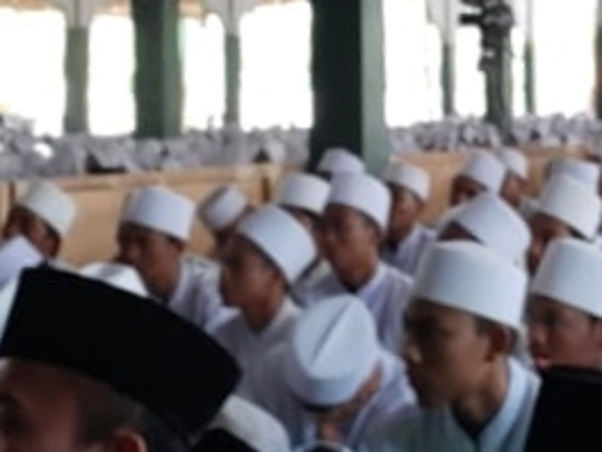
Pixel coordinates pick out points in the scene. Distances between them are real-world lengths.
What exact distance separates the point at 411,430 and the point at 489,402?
222mm

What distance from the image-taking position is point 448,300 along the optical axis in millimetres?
5098

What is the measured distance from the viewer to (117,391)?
2908 millimetres

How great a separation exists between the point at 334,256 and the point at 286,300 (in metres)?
0.77

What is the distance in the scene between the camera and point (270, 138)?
19369 millimetres

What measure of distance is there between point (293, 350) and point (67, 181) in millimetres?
6027

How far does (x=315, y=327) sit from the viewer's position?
563cm

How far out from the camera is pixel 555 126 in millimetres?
22823

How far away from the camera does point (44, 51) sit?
123ft

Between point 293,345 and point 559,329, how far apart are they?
2.08ft

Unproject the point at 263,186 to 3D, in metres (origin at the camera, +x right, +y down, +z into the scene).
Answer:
(-0.19, -0.21, 12.44)

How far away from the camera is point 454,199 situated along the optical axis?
11.6 m

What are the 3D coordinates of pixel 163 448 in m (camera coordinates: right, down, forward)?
(-0.16, 0.27, 2.94)

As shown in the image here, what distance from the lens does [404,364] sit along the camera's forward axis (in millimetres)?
5382

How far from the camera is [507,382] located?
5.05 m

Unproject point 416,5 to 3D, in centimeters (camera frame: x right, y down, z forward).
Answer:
(202, -387, 4212)

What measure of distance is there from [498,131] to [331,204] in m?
11.2
